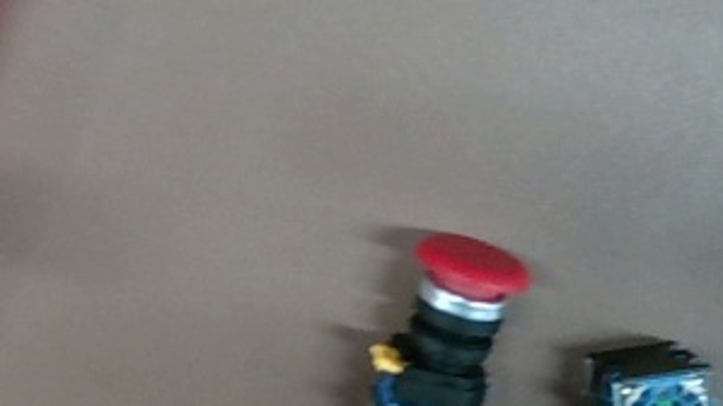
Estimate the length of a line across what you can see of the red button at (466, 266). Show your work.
True size ≈ 3.6 cm
Edges: (420, 246), (524, 291)
Size in pixels = sqrt((524 - 420)^2 + (291 - 246)^2) = 113 px
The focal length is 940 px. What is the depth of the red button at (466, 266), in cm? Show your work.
Depth = focal length * true size / size in pixels = 940 * 3.6 / 113 = 29.9 cm
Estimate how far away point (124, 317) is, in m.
0.332
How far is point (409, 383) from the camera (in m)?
0.308
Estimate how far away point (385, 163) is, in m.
0.318
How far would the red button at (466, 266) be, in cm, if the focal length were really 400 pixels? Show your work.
Depth = focal length * true size / size in pixels = 400 * 3.6 / 113 = 12.7 cm
